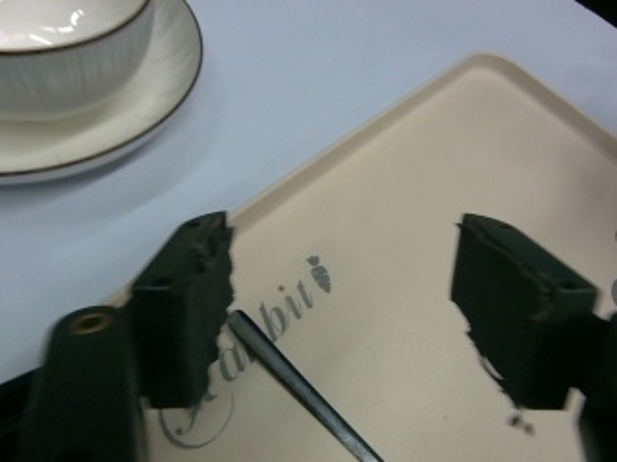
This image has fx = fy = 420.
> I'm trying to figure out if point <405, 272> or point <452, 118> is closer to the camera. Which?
point <405, 272>
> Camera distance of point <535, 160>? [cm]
29.4 cm
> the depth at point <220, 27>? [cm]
28.8 cm
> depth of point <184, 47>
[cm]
23.2 cm
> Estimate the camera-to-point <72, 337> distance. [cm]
6.5 cm
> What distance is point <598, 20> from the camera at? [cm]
43.9 cm
